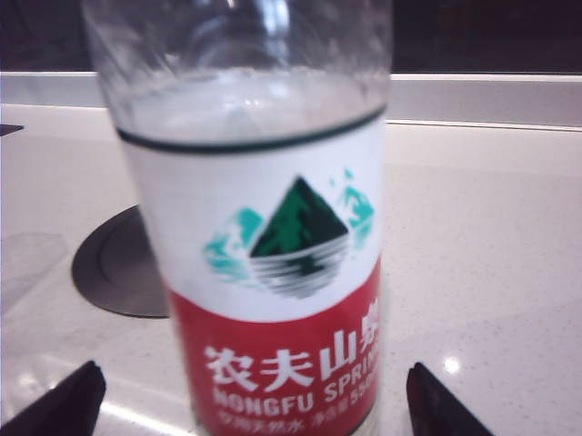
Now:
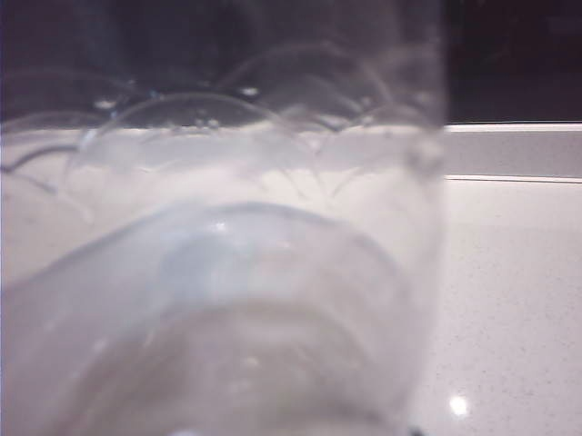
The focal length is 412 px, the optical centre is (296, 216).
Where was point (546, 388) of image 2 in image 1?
[507, 272]
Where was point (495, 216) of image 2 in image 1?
[486, 156]
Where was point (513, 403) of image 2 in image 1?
[479, 281]
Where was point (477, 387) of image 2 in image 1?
[452, 270]
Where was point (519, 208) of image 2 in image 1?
[509, 150]
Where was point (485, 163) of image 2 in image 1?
[482, 111]
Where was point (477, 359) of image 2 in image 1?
[455, 253]
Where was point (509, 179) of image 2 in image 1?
[504, 126]
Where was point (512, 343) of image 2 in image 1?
[485, 244]
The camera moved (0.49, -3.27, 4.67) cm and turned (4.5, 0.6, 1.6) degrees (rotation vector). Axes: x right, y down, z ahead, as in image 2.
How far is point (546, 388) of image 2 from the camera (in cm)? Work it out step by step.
Same point in image 1: (507, 272)
Lens distortion: small
With the camera's turn undone = (507, 272) rotated by (-4.5, -0.6, -1.6) degrees = (506, 299)
Parallax in y = 299 − 388 = -89 px
Pixels from centre = 299 − 216 = 83 px
Depth = (focal length × move down − pixels from centre × move ahead) ÷ parallax = (412 × (-3.27) − 83 × 4.67) ÷ (-89) = (-1347.24 − 387.61) ÷ (-89) = -1734.85 ÷ (-89) = 19.5 cm
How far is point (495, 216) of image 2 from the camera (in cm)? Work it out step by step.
Same point in image 1: (486, 156)
Lens distortion: small
With the camera's turn undone = (486, 156) rotated by (-4.5, -0.6, -1.6) degrees = (478, 184)
Parallax in y = 184 − 216 = -32 px
Pixels from centre = 184 − 216 = -32 px
Depth = (focal length × move down − pixels from centre × move ahead) ÷ parallax = (412 × (-3.27) − (-32) × 4.67) ÷ (-32) = (-1347.24 − (-149.44)) ÷ (-32) = -1197.8 ÷ (-32) = 37.4 cm
